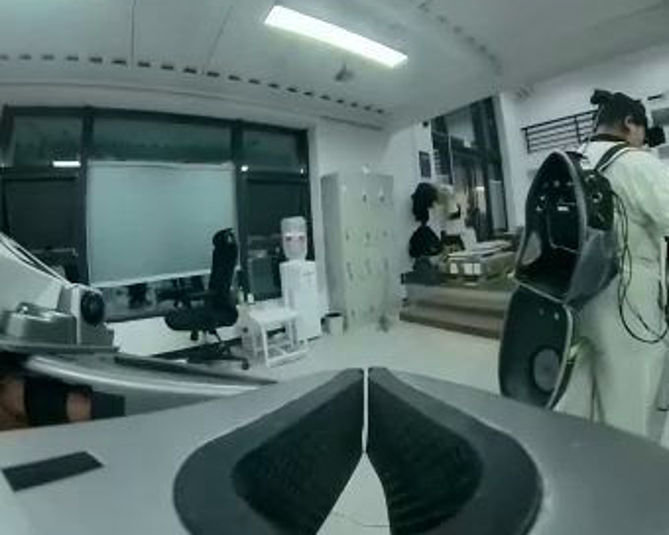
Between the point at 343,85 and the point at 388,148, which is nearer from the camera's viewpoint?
the point at 343,85

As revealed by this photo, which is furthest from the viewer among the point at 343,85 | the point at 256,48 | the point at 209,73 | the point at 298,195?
the point at 298,195

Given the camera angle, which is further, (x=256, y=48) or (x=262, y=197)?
(x=262, y=197)

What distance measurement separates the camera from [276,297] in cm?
379.3

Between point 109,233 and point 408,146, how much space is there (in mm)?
4306

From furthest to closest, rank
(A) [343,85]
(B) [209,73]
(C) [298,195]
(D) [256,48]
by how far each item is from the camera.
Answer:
(C) [298,195]
(A) [343,85]
(B) [209,73]
(D) [256,48]

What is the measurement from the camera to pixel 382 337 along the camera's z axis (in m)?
3.099

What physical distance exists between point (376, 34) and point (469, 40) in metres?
0.941

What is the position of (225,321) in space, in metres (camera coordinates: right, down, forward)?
(-0.904, 0.458, 2.452)

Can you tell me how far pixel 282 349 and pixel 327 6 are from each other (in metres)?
3.049

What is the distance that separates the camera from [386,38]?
224.2cm

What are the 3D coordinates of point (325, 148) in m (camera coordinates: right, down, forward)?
(-0.133, -1.544, 3.695)

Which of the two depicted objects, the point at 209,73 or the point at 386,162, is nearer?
the point at 209,73

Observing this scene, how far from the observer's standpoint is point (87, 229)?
8.409 feet

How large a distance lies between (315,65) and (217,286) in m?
2.425

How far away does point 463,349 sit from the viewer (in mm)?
2509

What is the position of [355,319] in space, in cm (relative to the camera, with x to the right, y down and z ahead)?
(23.5, 60.8, 347.3)

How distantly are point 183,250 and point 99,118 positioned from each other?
66.53 inches

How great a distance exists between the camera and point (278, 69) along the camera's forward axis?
2.762m

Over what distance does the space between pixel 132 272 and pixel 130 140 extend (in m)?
1.387

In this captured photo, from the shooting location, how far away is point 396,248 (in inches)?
149.87

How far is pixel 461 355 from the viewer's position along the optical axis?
2.406 metres

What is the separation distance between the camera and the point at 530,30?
1.915 meters
